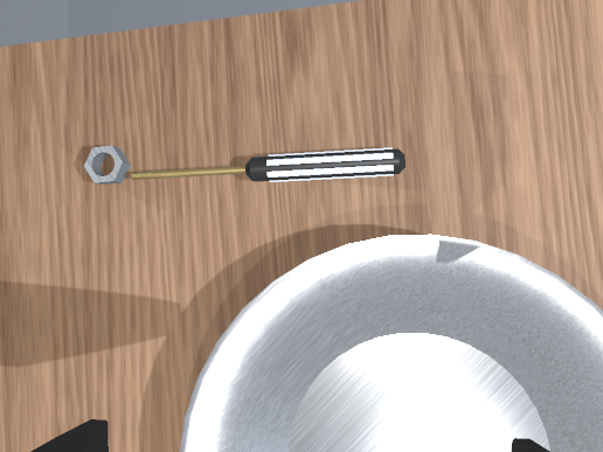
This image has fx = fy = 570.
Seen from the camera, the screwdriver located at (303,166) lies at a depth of 24.2 centimetres.
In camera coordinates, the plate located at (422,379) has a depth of 24.0 centimetres.
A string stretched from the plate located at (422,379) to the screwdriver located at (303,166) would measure 10.2 centimetres.
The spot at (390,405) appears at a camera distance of 24.1 centimetres.
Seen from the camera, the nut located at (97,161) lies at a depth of 26.4 centimetres.
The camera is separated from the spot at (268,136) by 25.7 centimetres.
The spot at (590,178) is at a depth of 23.5 centimetres.
